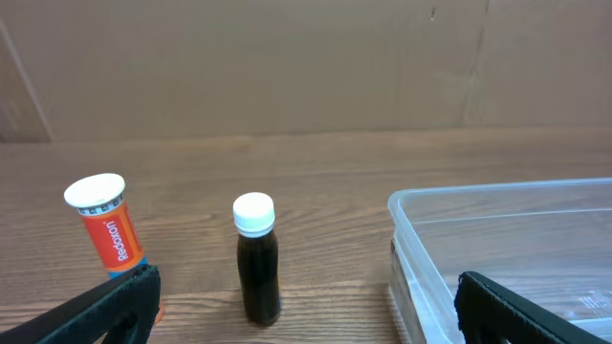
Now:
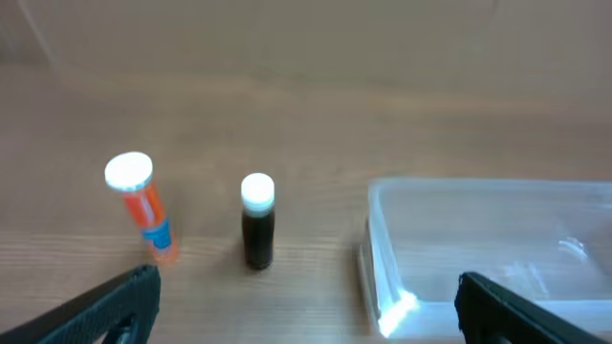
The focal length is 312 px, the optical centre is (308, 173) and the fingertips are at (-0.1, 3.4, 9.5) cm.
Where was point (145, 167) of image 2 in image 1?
[115, 185]
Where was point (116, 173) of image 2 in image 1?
[77, 193]
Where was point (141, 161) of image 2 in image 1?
[109, 180]
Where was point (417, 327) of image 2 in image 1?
out of view
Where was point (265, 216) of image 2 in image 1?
[264, 236]
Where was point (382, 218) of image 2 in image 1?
[409, 226]
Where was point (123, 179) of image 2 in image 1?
[86, 198]
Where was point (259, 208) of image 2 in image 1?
[256, 230]
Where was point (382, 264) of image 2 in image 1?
[423, 284]
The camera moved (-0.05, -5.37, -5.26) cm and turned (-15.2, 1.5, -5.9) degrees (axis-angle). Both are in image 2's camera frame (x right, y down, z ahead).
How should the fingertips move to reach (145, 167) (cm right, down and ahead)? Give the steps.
Match in image 1: (115, 185)
Lens distortion: small
Without the rotation = (115, 185) rotated by (15.2, -1.5, 5.9) degrees = (101, 79)
Disparity in y = 79 - 167 = -88 px
Pixels from centre = 79 - 173 = -94 px
Depth = (focal length * move down - pixels from centre * move ahead) / disparity = (312 * (-5.37) - (-94) * (-5.26)) / (-88) = (-1675.44 - 494.44) / (-88) = -2169.88 / (-88) = 24.7 cm
Right of the camera = (x - centre x) * depth / focal length = (145 - 308) * 24.7 / 312 = -12.9 cm
Down from the camera = (y - centre y) * depth / focal length = (167 - 173) * 24.7 / 312 = -0.5 cm
Offset = (right, down, depth) - fingertips = (-12.9, -0.5, 24.7) - (-0.1, 3.4, 9.5) = (-12.8, -3.9, 15.2) cm
Between the fingers? no
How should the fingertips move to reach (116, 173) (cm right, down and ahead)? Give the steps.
Match in image 1: (77, 193)
Lens distortion: small
Without the rotation = (77, 193) rotated by (15.2, -1.5, 5.9) degrees = (61, 83)
Disparity in y = 83 - 173 = -90 px
Pixels from centre = 83 - 173 = -90 px
Depth = (focal length * move down - pixels from centre * move ahead) / disparity = (312 * (-5.37) - (-90) * (-5.26)) / (-90) = (-1675.44 - 473.4) / (-90) = -2148.84 / (-90) = 23.9 cm
Right of the camera ~ -14.9 cm
Down from the camera ~ 0.0 cm
Offset = (right, down, depth) - fingertips = (-14.9, 0.0, 23.9) - (-0.1, 3.4, 9.5) = (-14.8, -3.4, 14.4) cm
Between the fingers? no
